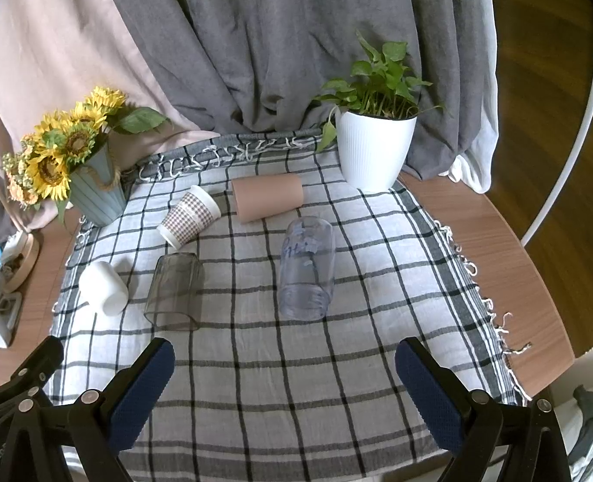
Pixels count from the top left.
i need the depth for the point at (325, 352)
roughly 11.6 inches
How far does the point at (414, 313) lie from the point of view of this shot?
roughly 12.5 inches
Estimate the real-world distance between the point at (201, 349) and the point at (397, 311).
roughly 10.0 inches
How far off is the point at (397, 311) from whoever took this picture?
roughly 12.7 inches
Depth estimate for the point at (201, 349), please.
roughly 11.8 inches
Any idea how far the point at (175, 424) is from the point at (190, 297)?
roughly 6.3 inches
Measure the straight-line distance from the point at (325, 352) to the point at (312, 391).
roughly 2.0 inches
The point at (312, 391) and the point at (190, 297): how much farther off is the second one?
roughly 1.9 inches
